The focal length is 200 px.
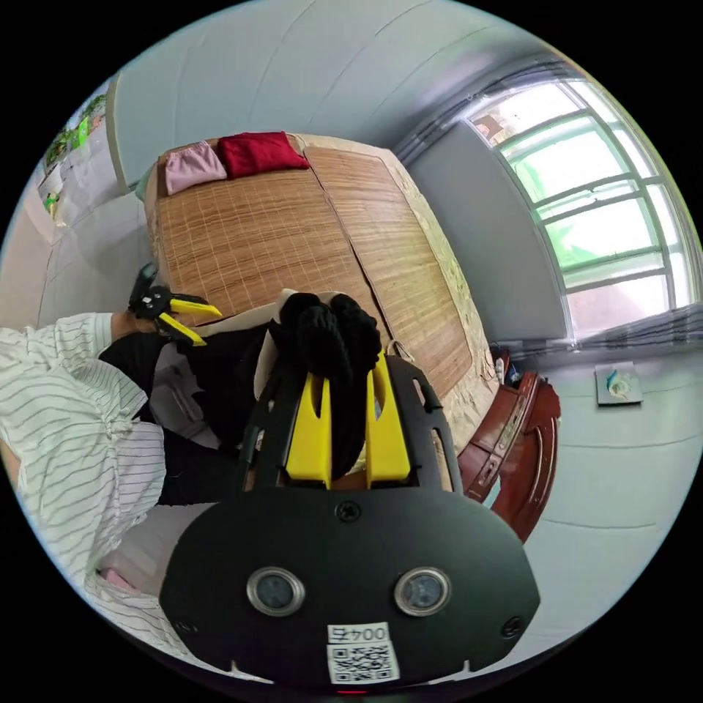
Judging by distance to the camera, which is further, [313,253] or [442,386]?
[442,386]

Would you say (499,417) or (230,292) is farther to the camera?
(499,417)

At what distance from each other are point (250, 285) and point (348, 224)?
2.168ft

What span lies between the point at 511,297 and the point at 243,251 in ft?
8.89

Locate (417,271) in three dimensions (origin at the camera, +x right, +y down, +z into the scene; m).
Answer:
(0.443, -0.575, 1.278)

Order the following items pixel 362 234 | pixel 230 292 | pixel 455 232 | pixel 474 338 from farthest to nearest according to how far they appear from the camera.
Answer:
pixel 455 232 > pixel 474 338 > pixel 362 234 > pixel 230 292

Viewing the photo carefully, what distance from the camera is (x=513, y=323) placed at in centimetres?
209.1

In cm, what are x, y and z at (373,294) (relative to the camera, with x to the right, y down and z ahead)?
(11.9, -33.2, 107.2)

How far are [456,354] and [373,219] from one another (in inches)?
44.57

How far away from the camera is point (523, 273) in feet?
5.65

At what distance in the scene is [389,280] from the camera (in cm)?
113.8

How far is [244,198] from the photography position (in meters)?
0.72

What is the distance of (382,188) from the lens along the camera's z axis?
1.19 m

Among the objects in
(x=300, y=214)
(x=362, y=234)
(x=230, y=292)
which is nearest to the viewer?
(x=230, y=292)

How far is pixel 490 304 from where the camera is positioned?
87.11 inches

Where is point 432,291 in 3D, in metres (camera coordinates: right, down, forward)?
(0.575, -0.457, 1.349)

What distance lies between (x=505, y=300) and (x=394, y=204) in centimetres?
182.7

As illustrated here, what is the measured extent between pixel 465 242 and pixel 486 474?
96.79 inches

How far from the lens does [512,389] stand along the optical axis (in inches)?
65.78

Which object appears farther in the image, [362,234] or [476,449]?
[476,449]

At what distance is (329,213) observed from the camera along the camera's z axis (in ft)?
3.14

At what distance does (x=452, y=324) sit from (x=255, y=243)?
1.41 metres

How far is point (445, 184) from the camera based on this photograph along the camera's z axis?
5.950 feet
